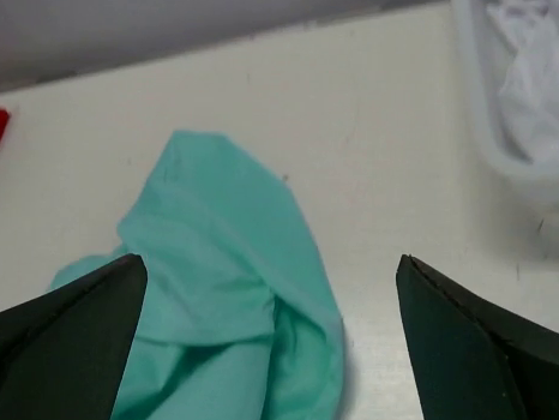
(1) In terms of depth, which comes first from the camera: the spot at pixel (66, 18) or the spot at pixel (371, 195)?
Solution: spot at pixel (371, 195)
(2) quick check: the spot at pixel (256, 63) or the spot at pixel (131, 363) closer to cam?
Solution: spot at pixel (131, 363)
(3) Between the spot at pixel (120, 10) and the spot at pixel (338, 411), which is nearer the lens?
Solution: spot at pixel (338, 411)
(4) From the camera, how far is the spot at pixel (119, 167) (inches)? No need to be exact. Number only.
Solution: 22
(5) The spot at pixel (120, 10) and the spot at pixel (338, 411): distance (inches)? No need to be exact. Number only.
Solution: 22
